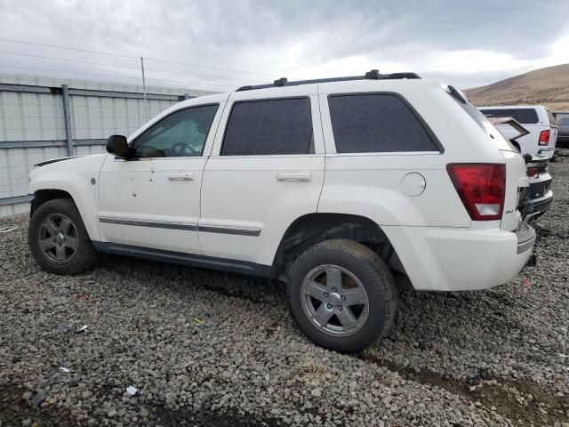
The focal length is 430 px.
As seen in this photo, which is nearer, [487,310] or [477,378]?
[477,378]

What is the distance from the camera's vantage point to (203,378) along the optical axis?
9.04 feet

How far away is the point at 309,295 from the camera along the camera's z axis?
3107mm

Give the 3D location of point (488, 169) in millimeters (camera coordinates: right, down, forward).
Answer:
(1233, -266, 2615)

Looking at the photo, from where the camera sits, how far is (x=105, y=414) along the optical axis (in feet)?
7.85

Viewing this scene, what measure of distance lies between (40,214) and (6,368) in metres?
2.10

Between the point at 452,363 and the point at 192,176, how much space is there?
2.40 meters

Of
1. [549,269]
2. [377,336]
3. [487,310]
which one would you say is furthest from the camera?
[549,269]

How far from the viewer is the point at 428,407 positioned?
2.49 meters

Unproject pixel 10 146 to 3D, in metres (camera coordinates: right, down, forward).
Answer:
(-5.85, -1.43, 9.23)

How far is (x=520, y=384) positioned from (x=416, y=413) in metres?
0.82

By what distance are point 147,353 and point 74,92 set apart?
911cm

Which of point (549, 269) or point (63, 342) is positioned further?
point (549, 269)

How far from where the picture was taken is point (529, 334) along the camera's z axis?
340 centimetres

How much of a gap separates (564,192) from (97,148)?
11263 millimetres

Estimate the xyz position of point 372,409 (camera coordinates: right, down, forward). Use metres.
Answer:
(0.50, 1.12, 2.47)

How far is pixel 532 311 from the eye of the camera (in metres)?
3.81

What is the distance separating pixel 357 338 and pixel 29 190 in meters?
3.79

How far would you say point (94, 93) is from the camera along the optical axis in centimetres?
1068

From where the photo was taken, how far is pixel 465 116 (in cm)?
278

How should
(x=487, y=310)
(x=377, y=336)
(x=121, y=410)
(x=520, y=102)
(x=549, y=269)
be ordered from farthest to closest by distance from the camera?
(x=520, y=102) > (x=549, y=269) > (x=487, y=310) > (x=377, y=336) > (x=121, y=410)

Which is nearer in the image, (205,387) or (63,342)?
(205,387)

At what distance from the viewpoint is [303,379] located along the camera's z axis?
274cm
